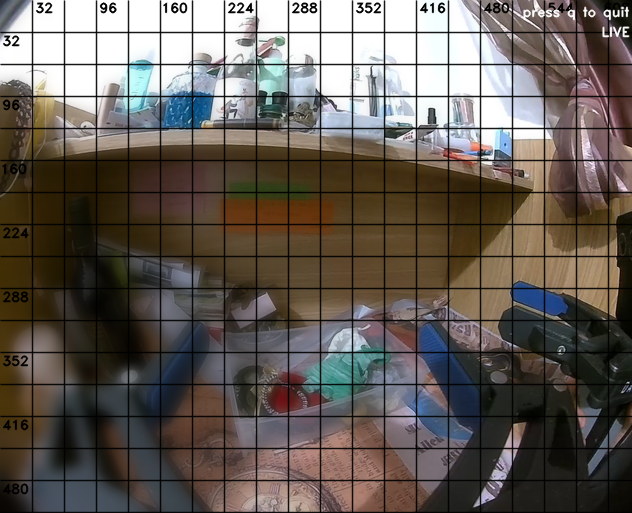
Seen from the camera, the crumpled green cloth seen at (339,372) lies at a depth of 285 mm.
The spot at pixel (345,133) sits 214 mm from the camera.
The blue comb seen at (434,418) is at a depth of 276 mm.
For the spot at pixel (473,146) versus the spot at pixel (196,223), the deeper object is the spot at pixel (196,223).
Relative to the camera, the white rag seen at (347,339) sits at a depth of 389 mm.
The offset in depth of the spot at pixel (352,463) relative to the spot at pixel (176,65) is -100 mm.
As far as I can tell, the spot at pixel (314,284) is 510 mm from the camera.
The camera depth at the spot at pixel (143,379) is 63 mm.
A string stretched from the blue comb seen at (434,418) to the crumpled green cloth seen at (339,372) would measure 164 mm.
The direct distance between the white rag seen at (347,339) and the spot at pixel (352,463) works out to 202 mm.
